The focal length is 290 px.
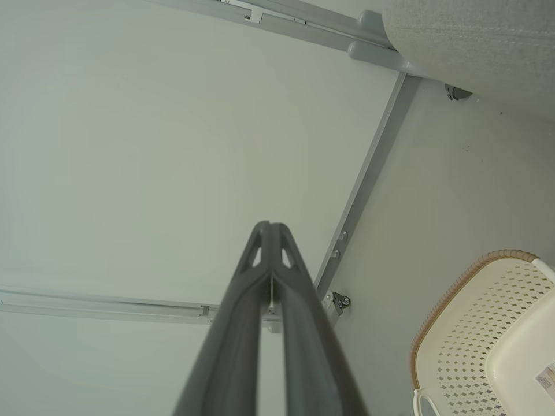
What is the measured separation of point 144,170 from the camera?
0.79 meters

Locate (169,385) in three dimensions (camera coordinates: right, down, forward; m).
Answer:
(-0.304, 0.502, 0.775)

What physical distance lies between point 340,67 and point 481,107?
333 mm

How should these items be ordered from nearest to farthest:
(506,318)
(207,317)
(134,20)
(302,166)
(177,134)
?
(506,318) → (134,20) → (177,134) → (302,166) → (207,317)

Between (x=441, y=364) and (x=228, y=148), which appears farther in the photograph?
(x=228, y=148)

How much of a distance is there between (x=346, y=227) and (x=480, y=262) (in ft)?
2.19

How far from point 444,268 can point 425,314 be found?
11.8 cm

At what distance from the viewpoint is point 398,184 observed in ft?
2.69

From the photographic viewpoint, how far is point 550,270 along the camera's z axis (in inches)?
11.63

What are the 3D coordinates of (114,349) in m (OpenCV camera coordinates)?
(-0.490, 0.427, 0.811)

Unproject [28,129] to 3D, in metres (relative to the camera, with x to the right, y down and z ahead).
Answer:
(-0.657, -0.209, 0.690)

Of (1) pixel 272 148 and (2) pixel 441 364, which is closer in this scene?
(2) pixel 441 364

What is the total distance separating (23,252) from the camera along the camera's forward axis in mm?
870

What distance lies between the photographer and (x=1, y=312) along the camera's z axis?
816 millimetres

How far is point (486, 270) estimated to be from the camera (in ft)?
1.30

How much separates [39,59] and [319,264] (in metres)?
1.02

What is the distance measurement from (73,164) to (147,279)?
46.3 centimetres

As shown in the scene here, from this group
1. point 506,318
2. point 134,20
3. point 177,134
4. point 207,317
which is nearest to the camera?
point 506,318

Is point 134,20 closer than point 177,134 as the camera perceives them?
Yes

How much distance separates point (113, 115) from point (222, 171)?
0.32 metres

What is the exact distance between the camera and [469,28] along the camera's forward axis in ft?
0.79

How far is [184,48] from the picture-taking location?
2.177ft

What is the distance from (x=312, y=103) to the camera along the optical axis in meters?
0.77
